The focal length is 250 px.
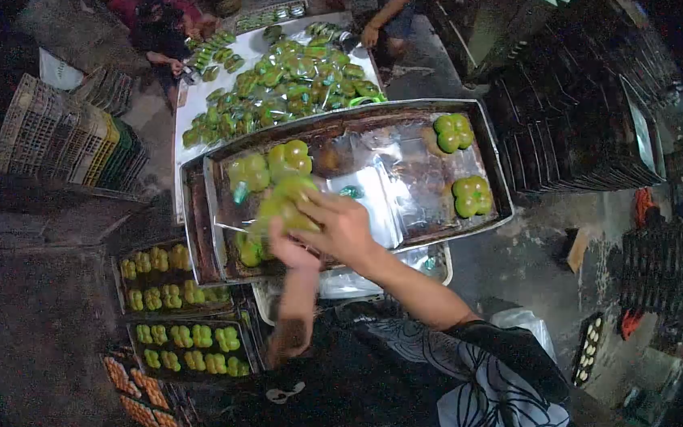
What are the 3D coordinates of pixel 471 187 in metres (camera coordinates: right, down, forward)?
(0.367, -0.079, 0.630)

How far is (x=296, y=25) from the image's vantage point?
48.29 inches

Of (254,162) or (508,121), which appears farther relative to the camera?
(508,121)

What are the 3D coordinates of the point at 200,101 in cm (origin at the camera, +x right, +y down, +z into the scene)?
(-81.7, -67.7, 118.8)

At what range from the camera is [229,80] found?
3.968 ft

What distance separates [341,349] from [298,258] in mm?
173

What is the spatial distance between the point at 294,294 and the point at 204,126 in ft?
3.877

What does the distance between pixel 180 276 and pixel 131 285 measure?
40.0 cm

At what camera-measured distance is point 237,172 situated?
25.96 inches

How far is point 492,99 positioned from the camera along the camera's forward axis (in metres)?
1.251

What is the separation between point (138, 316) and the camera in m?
0.936

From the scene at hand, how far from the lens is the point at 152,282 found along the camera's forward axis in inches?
38.24

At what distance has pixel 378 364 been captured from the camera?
0.312m

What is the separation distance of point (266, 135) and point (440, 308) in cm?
61.0

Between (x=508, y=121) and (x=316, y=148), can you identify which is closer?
(x=316, y=148)

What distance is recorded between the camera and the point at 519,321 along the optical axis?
3.367 feet

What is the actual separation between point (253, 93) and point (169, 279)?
38.94 inches

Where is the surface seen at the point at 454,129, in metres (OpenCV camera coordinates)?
(0.329, -0.250, 0.642)

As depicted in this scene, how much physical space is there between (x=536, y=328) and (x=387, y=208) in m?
1.214

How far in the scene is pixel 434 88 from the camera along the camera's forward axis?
61.23 inches
